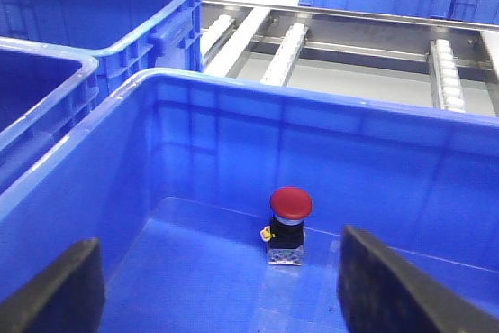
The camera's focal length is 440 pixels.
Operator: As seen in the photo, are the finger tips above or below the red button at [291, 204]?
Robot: below
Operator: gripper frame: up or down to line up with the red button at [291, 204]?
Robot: down
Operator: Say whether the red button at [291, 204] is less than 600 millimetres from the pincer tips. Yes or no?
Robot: yes
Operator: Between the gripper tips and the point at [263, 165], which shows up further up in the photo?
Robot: the point at [263, 165]
